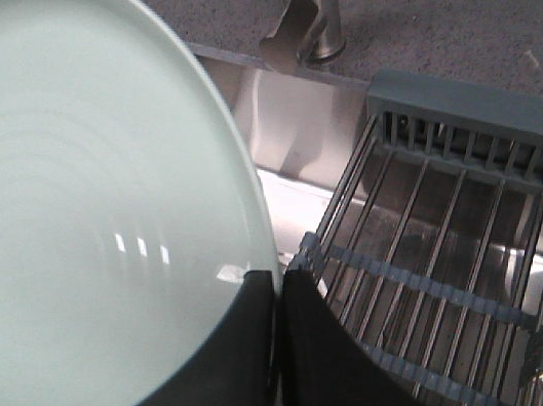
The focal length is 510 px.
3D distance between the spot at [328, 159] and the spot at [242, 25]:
17.5 centimeters
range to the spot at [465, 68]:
45.0 centimeters
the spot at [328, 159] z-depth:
57.9 centimeters
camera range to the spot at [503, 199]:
46.4 centimeters
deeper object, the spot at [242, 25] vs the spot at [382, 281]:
the spot at [242, 25]
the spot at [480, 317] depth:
40.6 centimeters
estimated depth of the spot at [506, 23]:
46.7 centimeters
